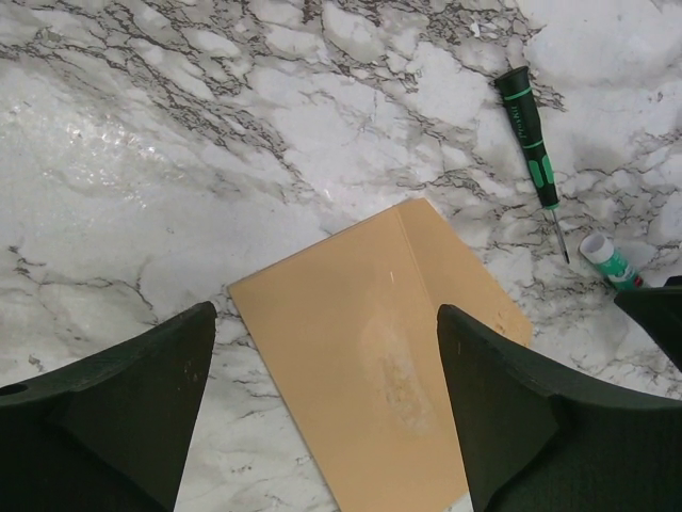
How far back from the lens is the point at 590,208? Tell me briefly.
The point at 590,208 sits about 320 mm away.
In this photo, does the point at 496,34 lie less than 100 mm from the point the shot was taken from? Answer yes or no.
no
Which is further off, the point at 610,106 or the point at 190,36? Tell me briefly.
Farther: the point at 610,106
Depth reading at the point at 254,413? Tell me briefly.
Looks like 243 mm.
